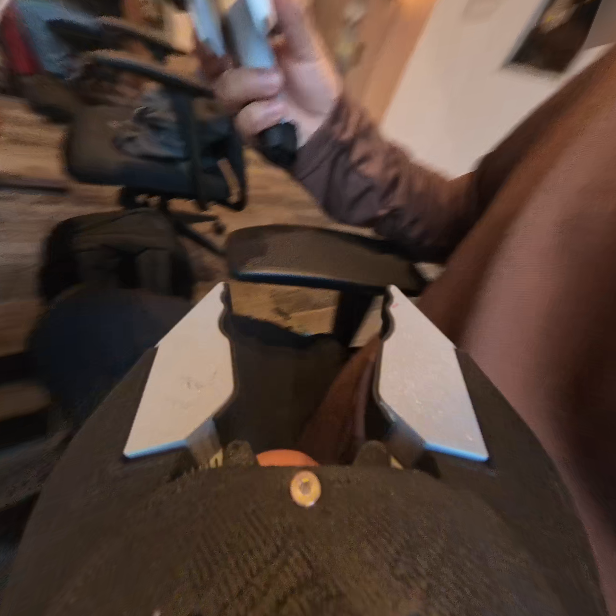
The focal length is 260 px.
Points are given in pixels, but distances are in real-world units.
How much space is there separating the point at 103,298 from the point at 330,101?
0.981 ft

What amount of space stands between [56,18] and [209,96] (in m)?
2.39

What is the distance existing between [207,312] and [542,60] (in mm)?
2547

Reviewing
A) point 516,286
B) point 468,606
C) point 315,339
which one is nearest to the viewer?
point 468,606

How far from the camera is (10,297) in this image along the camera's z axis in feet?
2.71

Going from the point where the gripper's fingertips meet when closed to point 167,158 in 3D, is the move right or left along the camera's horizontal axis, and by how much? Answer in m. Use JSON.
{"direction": "left", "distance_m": 0.422}

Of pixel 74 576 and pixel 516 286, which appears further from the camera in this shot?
pixel 516 286

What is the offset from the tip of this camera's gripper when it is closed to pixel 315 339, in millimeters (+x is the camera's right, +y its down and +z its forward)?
(9, 51, 139)

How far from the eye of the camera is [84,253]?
0.51 meters

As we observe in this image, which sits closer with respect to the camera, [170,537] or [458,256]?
[170,537]

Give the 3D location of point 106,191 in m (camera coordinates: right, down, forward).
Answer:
(-1.066, -0.619, 1.368)

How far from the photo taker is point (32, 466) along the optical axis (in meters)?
0.58

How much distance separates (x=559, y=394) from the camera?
0.12m

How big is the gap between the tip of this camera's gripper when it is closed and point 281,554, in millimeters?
123

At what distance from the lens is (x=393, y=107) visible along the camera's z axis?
242.0 centimetres

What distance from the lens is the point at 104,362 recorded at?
23.9 cm

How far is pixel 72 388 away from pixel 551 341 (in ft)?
1.18

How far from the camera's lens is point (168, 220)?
0.66 metres

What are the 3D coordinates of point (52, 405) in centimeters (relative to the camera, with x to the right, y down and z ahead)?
(-65.4, 25.0, 66.3)

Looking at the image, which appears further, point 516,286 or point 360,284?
point 360,284

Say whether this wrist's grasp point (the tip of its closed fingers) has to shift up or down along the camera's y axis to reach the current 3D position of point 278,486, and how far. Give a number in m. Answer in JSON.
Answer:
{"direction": "down", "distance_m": 0.050}

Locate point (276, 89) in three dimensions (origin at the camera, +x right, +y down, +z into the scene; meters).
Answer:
(-0.023, -0.160, 0.189)

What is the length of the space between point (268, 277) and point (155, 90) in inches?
39.95

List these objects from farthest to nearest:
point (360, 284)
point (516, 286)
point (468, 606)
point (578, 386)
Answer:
point (360, 284) → point (516, 286) → point (578, 386) → point (468, 606)

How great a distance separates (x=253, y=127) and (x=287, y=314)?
0.98m

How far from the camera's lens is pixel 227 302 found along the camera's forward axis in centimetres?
11.8

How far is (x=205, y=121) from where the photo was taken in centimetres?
73.4
